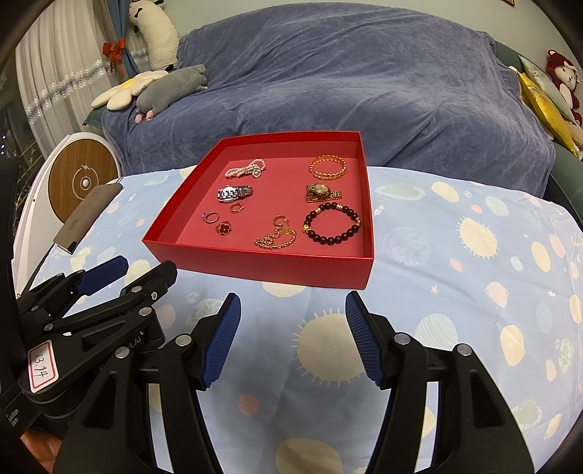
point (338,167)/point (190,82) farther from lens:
point (190,82)
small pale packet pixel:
small pale packet not found
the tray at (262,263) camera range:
19.4 centimetres
